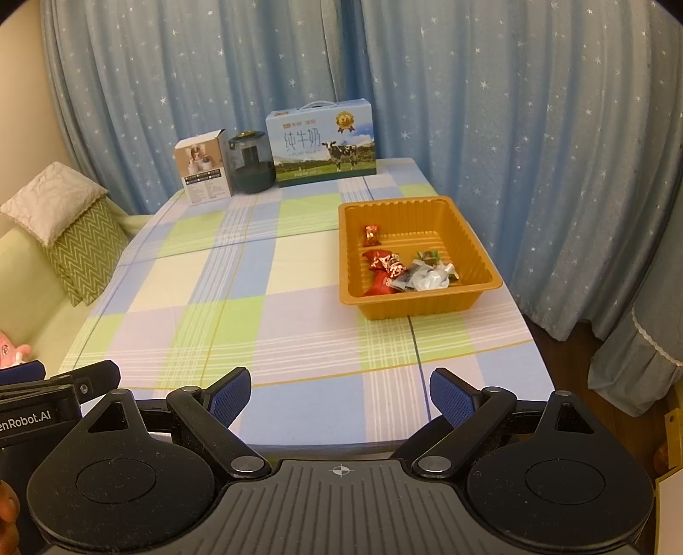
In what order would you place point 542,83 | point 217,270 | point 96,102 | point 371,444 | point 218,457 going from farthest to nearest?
point 96,102, point 542,83, point 217,270, point 371,444, point 218,457

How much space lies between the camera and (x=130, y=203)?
139.4 cm

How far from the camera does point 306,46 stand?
71.9cm

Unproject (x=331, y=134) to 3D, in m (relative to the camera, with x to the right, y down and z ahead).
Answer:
(-0.022, -0.415, 0.754)

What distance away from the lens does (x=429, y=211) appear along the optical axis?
578 millimetres

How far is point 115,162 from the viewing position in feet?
4.020

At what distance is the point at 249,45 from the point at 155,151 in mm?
707

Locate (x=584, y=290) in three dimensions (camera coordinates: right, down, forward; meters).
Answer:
(0.965, -0.021, 0.999)

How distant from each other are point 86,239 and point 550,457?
1574mm

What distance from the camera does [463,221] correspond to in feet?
1.647

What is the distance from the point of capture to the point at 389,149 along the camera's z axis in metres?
0.953

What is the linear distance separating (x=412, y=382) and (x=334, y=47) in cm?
90.1

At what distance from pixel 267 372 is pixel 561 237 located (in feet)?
3.812

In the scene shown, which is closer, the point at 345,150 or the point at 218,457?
the point at 218,457

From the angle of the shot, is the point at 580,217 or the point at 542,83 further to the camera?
the point at 580,217

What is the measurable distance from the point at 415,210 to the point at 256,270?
315mm

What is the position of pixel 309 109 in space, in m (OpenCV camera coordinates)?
(-0.078, -0.481, 0.726)

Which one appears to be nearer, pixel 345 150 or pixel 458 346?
pixel 458 346

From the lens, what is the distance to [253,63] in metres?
0.839

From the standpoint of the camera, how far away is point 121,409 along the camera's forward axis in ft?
0.233

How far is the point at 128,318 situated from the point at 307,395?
1.292 ft

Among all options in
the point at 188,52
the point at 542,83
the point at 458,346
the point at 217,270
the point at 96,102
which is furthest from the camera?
the point at 96,102

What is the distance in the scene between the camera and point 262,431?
1.118ft
